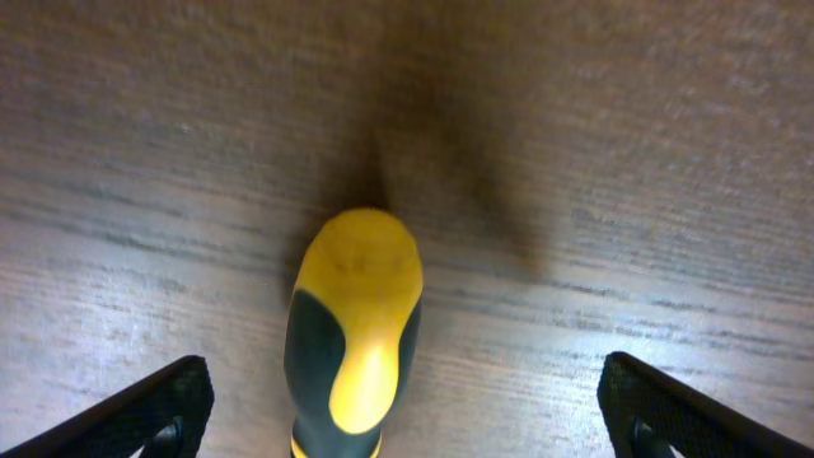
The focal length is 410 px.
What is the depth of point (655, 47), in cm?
9.3
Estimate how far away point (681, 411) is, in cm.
6.9
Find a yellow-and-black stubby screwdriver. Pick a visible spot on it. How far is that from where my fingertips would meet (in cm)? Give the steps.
Where the fingertips would meet: at (404, 376), depth ≈ 9.5 cm
Yellow-and-black stubby screwdriver: at (354, 313), depth ≈ 8.1 cm
Ahead = object depth - fingertip depth = 8.1 - 9.5 = -1.4 cm
Right of the fingertips ≈ -1.0 cm
Down from the fingertips ≈ -1.7 cm
Distance = sqrt(ahead^2 + right^2 + down^2) = sqrt((-1.4)^2 + (-1.0)^2 + (-1.7)^2) = 2.4 cm
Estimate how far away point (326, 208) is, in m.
0.105
